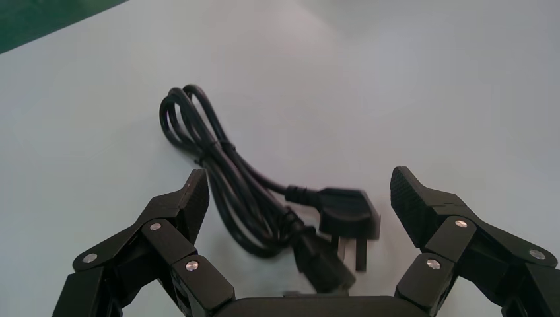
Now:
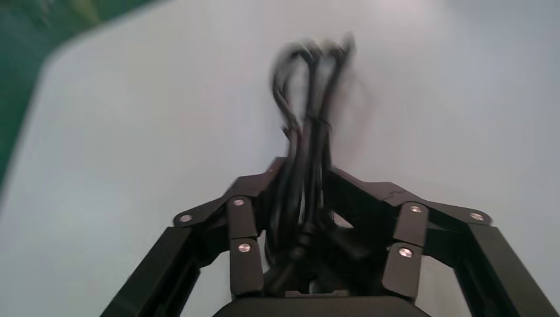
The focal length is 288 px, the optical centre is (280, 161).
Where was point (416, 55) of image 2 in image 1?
[290, 68]
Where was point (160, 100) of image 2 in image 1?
[66, 125]
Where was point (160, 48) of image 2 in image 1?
[62, 74]
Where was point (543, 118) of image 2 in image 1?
[375, 111]
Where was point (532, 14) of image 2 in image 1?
[369, 33]
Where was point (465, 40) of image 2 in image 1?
[326, 54]
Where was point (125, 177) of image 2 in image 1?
[34, 203]
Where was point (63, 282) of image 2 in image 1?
out of view
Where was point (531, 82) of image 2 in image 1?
[368, 84]
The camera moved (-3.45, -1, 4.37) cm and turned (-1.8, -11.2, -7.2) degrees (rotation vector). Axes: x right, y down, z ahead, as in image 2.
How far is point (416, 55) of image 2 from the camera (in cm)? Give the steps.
In image 1: (290, 68)
Lens distortion: small
Without the rotation = (290, 68) rotated by (1.8, 11.2, 7.2) degrees = (361, 61)
Shift in x = 361 - 416 = -55 px
Pixels from centre = 361 - 280 = 81 px
Depth = (focal length * move right - pixels from centre * move ahead) / shift = (288 * (-3.45) - 81 * 4.37) / (-55) = (-993.6 - 353.97) / (-55) = -1347.57 / (-55) = 24.5 cm
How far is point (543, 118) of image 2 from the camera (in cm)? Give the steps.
In image 1: (375, 111)
Lens distortion: small
Without the rotation = (375, 111) rotated by (1.8, 11.2, 7.2) degrees = (450, 114)
Shift in x = 450 - 543 = -93 px
Pixels from centre = 450 - 280 = 170 px
Depth = (focal length * move right - pixels from centre * move ahead) / shift = (288 * (-3.45) - 170 * 4.37) / (-93) = (-993.6 - 742.9) / (-93) = -1736.5 / (-93) = 18.7 cm
